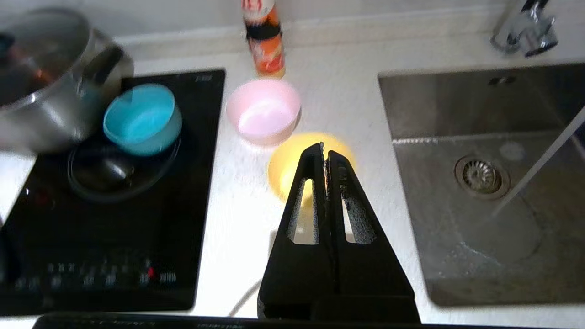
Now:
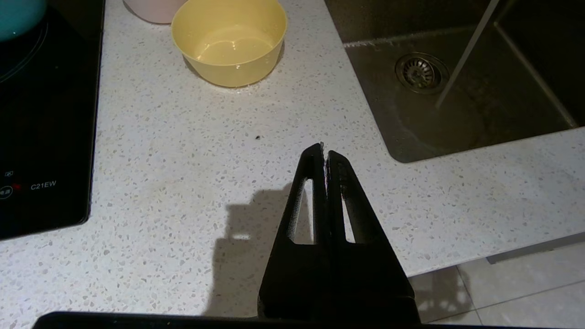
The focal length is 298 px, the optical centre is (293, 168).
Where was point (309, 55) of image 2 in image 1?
[372, 188]
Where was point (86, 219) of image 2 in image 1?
[191, 305]
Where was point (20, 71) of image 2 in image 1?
[160, 176]
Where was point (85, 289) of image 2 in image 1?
out of view
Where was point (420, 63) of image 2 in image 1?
[482, 164]
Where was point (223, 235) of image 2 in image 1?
out of view
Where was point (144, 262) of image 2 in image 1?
out of view
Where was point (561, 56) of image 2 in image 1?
out of view
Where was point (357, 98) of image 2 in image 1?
[407, 234]
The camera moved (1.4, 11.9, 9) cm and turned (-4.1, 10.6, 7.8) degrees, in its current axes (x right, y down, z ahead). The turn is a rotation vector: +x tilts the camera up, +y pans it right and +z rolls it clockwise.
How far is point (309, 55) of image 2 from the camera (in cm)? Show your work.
In image 1: (372, 188)
Lens distortion: small
Without the rotation = (372, 188) rotated by (4.1, -10.6, -7.8) degrees = (316, 159)
Disparity in y = 159 - 55 = 104 px
Pixels from centre = 159 - 168 = -9 px
Depth = (focal length * move down - pixels from centre * move ahead) / disparity = (298 * 11.9 - (-9) * 9) / 104 = (3546.2 - (-81)) / 104 = 3627.2 / 104 = 34.9 cm
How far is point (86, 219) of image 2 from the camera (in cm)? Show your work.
In image 1: (191, 305)
Lens distortion: small
Without the rotation = (191, 305) rotated by (4.1, -10.6, -7.8) degrees = (149, 306)
Disparity in y = 306 - 219 = 87 px
Pixels from centre = 306 - 168 = 138 px
Depth = (focal length * move down - pixels from centre * move ahead) / disparity = (298 * 11.9 - 138 * 9) / 87 = (3546.2 - 1242) / 87 = 2304.2 / 87 = 26.5 cm
